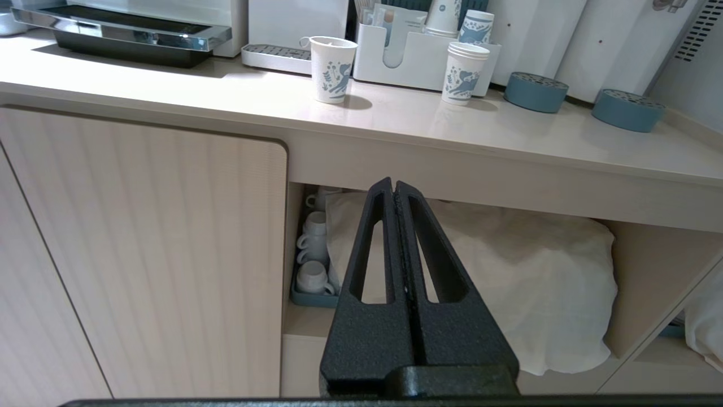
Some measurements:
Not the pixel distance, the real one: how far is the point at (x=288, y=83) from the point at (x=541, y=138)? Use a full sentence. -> distance from the point at (x=288, y=83) to the point at (x=541, y=138) is roughly 44.4 centimetres
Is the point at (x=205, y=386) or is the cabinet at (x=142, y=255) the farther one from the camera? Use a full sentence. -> Between the point at (x=205, y=386) and the cabinet at (x=142, y=255), the greater distance from the camera belongs to the point at (x=205, y=386).
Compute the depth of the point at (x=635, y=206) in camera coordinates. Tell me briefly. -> The depth at the point at (x=635, y=206) is 62.5 centimetres.
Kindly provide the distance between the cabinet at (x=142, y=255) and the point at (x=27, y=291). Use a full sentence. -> The distance separating the cabinet at (x=142, y=255) and the point at (x=27, y=291) is roughly 26.4 centimetres.
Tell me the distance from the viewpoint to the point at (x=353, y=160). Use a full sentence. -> The camera is separated from the point at (x=353, y=160) by 56.5 centimetres.
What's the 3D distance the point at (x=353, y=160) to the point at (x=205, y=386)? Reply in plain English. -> Straight-line distance, the point at (x=353, y=160) to the point at (x=205, y=386): 69.5 centimetres.
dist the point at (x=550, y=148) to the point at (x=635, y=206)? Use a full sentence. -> The 3D distance between the point at (x=550, y=148) and the point at (x=635, y=206) comes to 19.2 centimetres.
